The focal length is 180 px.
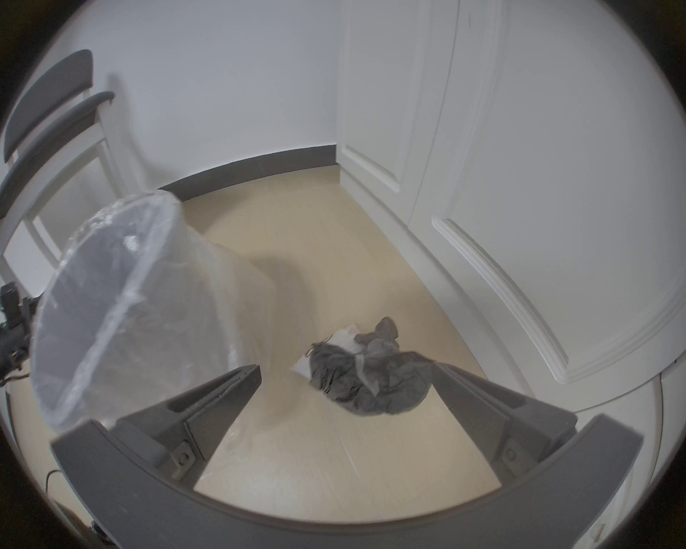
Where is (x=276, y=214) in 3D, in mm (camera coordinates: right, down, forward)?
(-198, -180, 514)

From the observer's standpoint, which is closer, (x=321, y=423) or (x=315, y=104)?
(x=321, y=423)

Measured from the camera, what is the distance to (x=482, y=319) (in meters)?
0.233

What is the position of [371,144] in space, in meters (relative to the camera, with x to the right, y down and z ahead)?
(0.063, -0.292, 0.361)

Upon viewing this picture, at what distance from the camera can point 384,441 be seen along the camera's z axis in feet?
0.671

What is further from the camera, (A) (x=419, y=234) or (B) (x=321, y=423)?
(A) (x=419, y=234)

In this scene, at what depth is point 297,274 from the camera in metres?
0.382

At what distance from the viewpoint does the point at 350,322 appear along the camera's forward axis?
321mm

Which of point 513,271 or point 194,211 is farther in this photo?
point 194,211

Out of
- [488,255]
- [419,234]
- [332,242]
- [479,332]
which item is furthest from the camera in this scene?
[332,242]

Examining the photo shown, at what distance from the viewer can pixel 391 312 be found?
33.5cm

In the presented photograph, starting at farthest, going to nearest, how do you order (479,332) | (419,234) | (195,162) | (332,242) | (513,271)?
(195,162) → (332,242) → (419,234) → (479,332) → (513,271)

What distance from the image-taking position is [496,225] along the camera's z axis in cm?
17.6

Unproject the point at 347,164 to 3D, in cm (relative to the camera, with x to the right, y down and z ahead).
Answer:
(1.2, -33.0, 50.1)

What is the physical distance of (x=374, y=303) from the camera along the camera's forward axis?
1.138 ft

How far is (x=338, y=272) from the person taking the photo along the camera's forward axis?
388 millimetres

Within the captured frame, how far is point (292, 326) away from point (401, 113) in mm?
414

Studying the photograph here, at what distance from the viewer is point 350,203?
556mm

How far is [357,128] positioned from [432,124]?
249mm

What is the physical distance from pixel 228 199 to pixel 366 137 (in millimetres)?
513

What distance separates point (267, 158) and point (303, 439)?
33.47 inches

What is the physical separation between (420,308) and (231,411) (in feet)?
1.124

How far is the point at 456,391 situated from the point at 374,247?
0.389m
